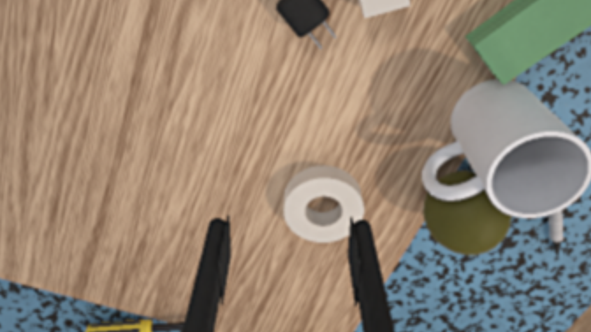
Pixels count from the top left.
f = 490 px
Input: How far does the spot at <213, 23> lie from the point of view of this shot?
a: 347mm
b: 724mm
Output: a
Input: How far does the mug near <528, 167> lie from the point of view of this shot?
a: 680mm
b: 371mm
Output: b
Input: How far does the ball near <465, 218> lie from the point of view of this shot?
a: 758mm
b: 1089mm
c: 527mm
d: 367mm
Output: d
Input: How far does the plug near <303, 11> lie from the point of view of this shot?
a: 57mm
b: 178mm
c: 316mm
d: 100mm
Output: c
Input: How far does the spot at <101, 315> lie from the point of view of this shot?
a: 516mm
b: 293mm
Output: a
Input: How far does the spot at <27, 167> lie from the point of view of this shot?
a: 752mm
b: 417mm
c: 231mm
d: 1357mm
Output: b
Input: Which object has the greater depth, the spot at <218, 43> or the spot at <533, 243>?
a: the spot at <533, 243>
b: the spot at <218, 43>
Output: a
